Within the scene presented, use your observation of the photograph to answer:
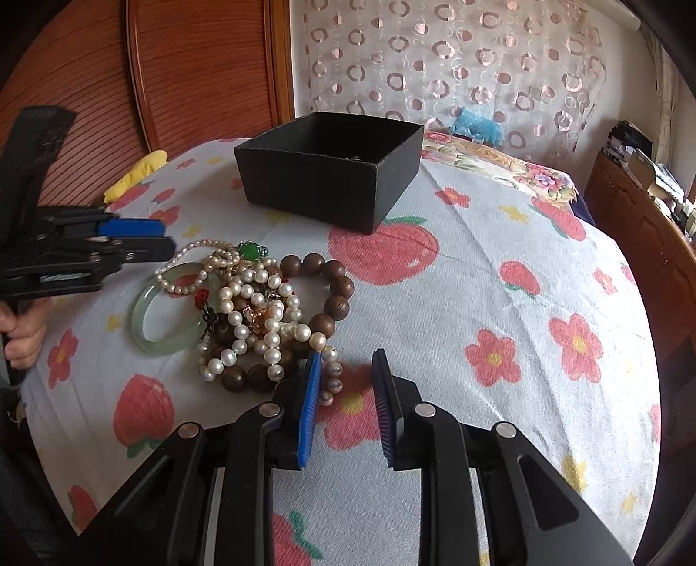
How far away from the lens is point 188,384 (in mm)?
120

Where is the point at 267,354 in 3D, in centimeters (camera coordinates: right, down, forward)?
(-3.6, 2.8, 11.6)

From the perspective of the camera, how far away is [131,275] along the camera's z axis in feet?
0.570

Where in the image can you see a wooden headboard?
[173, 73]

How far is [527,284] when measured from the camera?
0.161 meters

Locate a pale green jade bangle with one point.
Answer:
[160,314]

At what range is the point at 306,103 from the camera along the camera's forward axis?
1.871 meters

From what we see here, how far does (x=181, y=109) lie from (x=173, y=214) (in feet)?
2.757

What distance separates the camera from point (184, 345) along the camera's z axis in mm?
134

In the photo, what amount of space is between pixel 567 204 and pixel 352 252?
3.803 ft

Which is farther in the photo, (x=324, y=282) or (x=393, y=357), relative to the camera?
(x=324, y=282)

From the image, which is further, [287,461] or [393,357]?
[393,357]

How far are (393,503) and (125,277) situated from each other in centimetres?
25.0

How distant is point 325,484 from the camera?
92mm

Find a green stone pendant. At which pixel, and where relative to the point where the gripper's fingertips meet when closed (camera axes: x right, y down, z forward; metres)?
(250, 251), offset (-0.065, -0.064, 0.040)

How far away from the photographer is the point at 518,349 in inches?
5.12

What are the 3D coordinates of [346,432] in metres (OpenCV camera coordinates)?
(0.000, 0.062, 0.108)

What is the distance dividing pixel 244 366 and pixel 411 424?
88 millimetres

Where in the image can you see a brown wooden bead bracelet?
(333, 282)

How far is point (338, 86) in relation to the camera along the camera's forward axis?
1.666 metres

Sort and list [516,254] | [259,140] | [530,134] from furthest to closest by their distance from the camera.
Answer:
[530,134], [259,140], [516,254]
